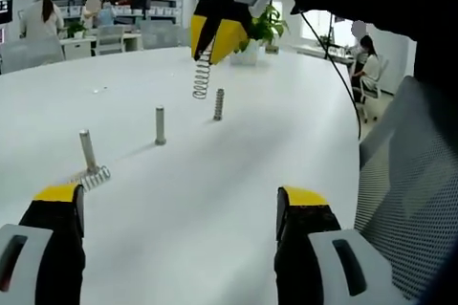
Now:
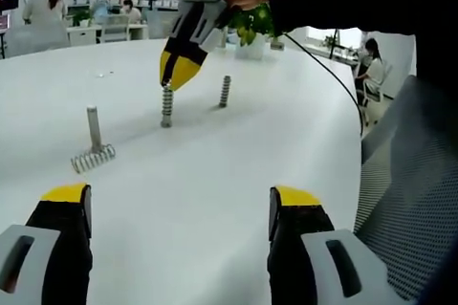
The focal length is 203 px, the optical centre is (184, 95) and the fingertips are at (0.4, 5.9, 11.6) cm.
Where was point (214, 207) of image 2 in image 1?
[211, 223]
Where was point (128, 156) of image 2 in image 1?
[124, 176]
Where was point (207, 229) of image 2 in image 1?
[205, 245]
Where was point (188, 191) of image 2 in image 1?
[184, 209]
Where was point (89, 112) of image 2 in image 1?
[82, 136]
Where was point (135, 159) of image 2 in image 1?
[131, 178]
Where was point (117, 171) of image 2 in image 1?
[112, 192]
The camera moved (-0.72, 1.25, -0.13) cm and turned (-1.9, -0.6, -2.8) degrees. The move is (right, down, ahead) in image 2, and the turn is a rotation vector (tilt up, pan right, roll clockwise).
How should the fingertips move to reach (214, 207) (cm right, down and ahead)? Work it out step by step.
Match in image 1: (211, 223)
Lens distortion: too large to triangulate
Estimated depth ≈ 16.2 cm
Right of the camera ≈ 2.7 cm
Down from the camera ≈ 10.2 cm
Offset = (right, down, depth) - fingertips = (2.7, 10.2, 16.2) - (0.4, 5.9, 11.6) = (2.3, 4.3, 4.6) cm
Between the fingers? no
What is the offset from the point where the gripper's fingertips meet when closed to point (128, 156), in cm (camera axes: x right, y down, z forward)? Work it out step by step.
Match in image 1: (124, 176)
Lens distortion: too large to triangulate
Estimated depth ≈ 22.3 cm
Right of the camera ≈ -6.6 cm
Down from the camera ≈ 7.1 cm
Offset = (right, down, depth) - fingertips = (-6.6, 7.1, 22.3) - (0.4, 5.9, 11.6) = (-7.0, 1.2, 10.7) cm
Between the fingers? no
